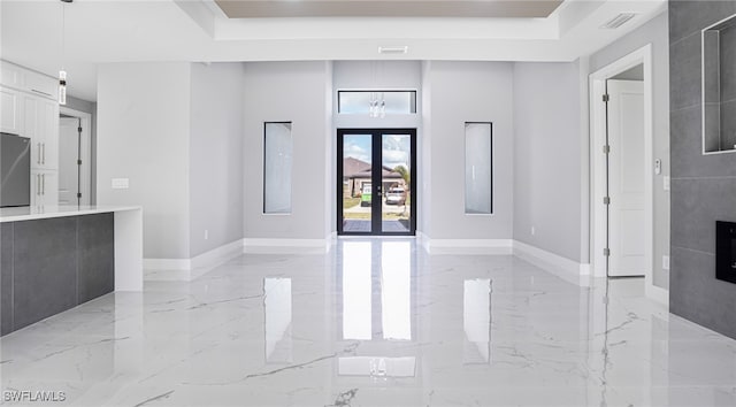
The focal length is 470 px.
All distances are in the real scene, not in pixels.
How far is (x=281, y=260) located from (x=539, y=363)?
444cm

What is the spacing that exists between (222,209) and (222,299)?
2.95 meters

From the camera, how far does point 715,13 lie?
3174 mm

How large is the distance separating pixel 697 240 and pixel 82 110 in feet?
29.4

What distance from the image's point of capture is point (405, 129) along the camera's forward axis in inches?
384

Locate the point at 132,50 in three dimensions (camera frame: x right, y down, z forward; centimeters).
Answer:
(-255, -167, 505)

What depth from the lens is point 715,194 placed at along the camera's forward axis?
10.5ft

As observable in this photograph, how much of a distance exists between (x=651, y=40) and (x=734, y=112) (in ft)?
4.03

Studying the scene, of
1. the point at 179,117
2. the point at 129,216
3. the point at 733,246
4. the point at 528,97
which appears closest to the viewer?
the point at 733,246

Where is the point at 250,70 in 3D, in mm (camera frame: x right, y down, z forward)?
(-2025, -2282, 8008)

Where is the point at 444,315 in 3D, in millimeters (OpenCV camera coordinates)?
(589, 864, 3592)

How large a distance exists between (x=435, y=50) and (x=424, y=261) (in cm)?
280

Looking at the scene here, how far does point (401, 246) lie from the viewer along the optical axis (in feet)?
26.6

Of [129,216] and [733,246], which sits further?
[129,216]

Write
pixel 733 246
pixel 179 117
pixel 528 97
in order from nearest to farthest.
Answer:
pixel 733 246 → pixel 179 117 → pixel 528 97

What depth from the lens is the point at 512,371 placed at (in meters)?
2.46

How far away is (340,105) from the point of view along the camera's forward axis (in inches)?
383

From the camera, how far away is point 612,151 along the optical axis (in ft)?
17.1

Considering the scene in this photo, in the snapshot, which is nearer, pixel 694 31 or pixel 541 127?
pixel 694 31

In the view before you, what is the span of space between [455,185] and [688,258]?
4.59 metres

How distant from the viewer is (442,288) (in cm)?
464

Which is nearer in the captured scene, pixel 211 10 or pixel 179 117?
pixel 211 10

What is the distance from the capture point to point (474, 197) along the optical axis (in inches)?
316
